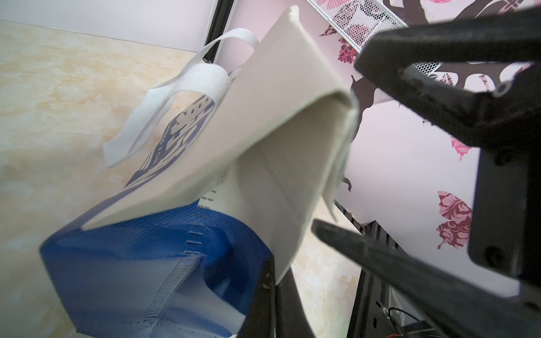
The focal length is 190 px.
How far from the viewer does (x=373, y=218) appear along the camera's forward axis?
53.0 centimetres

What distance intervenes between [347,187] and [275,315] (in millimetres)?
532

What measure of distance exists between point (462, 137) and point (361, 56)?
0.212 feet

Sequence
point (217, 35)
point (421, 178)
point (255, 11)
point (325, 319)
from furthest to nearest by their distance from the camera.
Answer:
point (217, 35) → point (255, 11) → point (421, 178) → point (325, 319)

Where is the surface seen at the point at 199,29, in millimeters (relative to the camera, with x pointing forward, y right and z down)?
(589, -228, -387)

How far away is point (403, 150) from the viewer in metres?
0.45

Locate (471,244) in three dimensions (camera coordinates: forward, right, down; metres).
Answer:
(0.089, 0.094, 0.036)

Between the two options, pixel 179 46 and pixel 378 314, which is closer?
pixel 378 314

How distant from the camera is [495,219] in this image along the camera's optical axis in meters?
0.08

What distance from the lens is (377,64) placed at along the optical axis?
7.0 centimetres

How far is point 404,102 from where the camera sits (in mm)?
81

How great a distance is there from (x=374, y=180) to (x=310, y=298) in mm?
335

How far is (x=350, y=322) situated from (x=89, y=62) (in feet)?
2.02

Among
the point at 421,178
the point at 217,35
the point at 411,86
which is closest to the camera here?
the point at 411,86

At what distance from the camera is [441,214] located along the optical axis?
44.2cm

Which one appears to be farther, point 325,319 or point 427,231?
point 427,231

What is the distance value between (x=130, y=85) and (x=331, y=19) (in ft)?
1.49

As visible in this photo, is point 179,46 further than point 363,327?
Yes

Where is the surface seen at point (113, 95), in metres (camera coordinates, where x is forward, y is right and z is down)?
(0.326, -0.275, -0.109)

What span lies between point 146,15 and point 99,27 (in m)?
0.11

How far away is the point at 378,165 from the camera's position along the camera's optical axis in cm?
48.6

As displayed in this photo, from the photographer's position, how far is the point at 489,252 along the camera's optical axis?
0.08 m

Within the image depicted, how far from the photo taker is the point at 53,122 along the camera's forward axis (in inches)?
9.78
